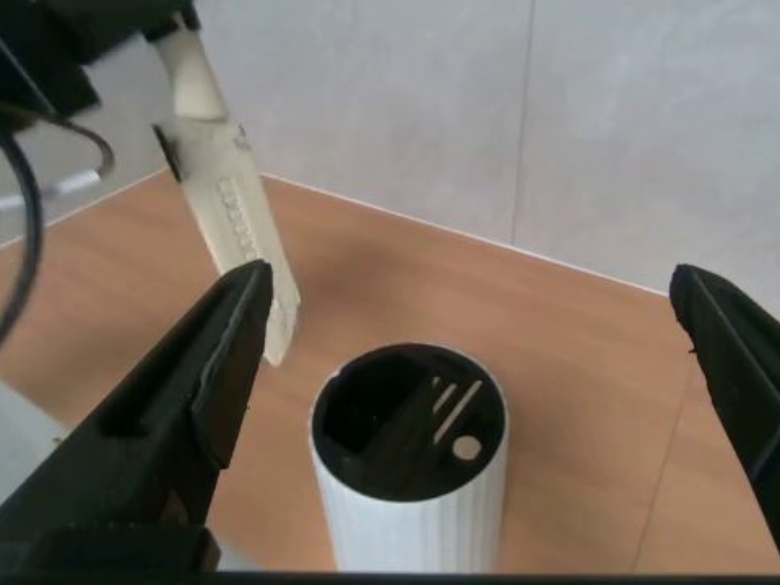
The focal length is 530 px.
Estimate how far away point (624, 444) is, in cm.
62.7
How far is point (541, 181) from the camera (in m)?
0.805
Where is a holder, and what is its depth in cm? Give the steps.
Pixel: (407, 520)
Edge pixels: (313, 456), (505, 459)
Size in the image = √((505 - 313)² + (459 - 456)²) = 192 px
Physical size ≈ 13.7 cm
Depth = focal length · physical size / size in the image = 530 · 13.7 / 192 = 37.8 cm
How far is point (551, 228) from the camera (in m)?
0.844
